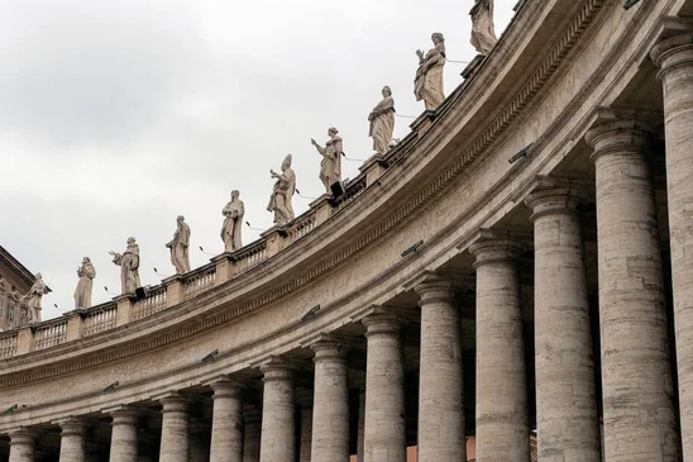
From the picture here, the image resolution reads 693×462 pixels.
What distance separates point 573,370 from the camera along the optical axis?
3170 centimetres

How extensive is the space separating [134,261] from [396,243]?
2645cm

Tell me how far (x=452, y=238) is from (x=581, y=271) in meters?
7.39

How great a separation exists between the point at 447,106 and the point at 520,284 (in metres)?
6.12

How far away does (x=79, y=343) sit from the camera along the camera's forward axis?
210 ft

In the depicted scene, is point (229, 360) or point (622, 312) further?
point (229, 360)

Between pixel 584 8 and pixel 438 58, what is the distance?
51.6 feet

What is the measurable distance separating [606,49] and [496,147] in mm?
7667

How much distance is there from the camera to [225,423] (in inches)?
2185

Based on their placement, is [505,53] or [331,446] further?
[331,446]

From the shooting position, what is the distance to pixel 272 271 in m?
52.2

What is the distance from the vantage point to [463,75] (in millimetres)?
39882

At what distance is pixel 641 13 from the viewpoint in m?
27.3

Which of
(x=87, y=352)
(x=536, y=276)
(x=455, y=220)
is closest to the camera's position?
(x=536, y=276)

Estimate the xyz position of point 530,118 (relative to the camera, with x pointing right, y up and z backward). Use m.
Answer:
(5.15, 3.15, -34.57)

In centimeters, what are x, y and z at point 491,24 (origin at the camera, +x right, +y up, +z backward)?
(480, 683, -4096)

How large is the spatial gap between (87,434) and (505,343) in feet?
123

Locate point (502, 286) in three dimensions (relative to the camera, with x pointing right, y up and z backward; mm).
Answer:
(4638, -1652, -36717)

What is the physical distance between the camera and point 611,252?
28.7 meters

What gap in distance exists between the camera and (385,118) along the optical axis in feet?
166

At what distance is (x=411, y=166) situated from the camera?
4113cm

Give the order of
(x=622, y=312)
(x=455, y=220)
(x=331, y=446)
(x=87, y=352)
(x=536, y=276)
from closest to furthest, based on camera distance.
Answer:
(x=622, y=312), (x=536, y=276), (x=455, y=220), (x=331, y=446), (x=87, y=352)

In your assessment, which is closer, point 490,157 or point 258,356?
point 490,157
